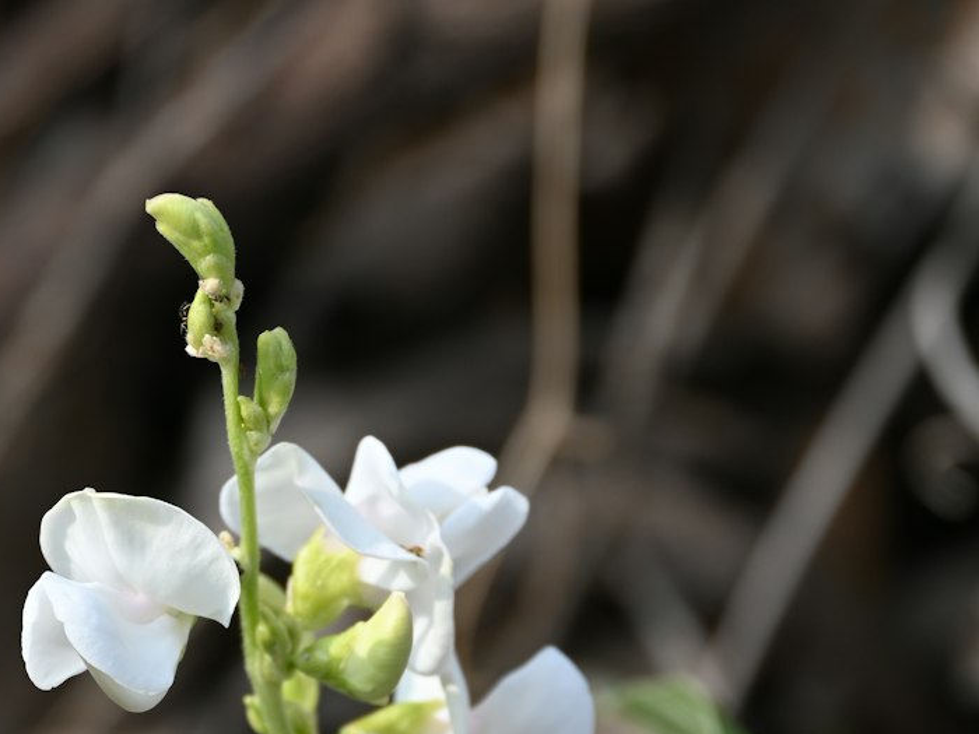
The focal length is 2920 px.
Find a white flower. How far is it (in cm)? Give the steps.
Pixel: (392, 523)
Edges: (230, 481), (497, 552)
Size in pixels = sqrt((497 - 230)^2 + (552 - 481)^2) = 276 px
Actual size ≈ 2.5 cm
Distance from the camera = focal length * actual size / size in pixels = 2920 * 2.5 / 276 = 26.4 cm
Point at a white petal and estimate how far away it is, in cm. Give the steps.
Pixel: (143, 552)
Edges: (45, 517), (239, 589)
Size in pixels = sqrt((239 - 45)^2 + (589 - 517)^2) = 207 px
Actual size ≈ 1.8 cm
Distance from the camera = focal length * actual size / size in pixels = 2920 * 1.8 / 207 = 25.4 cm
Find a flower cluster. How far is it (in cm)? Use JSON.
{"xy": [299, 652], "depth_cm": 25.8}
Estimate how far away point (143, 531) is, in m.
0.248
